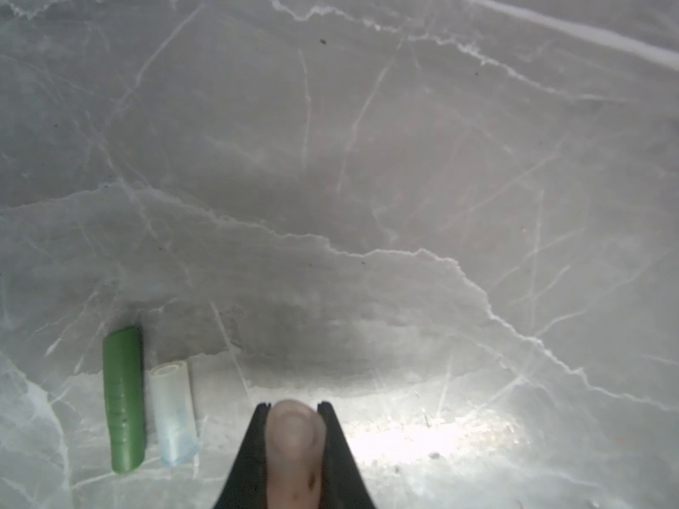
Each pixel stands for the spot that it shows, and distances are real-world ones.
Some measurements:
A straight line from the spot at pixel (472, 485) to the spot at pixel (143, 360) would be 0.149 metres long.
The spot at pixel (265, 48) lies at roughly 0.114 metres from the camera.
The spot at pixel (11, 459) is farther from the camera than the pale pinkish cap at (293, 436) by 0.043 metres.
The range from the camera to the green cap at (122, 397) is 0.106 metres.
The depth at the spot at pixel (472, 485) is 0.125 metres.
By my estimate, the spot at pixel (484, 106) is 0.119 metres from the camera.
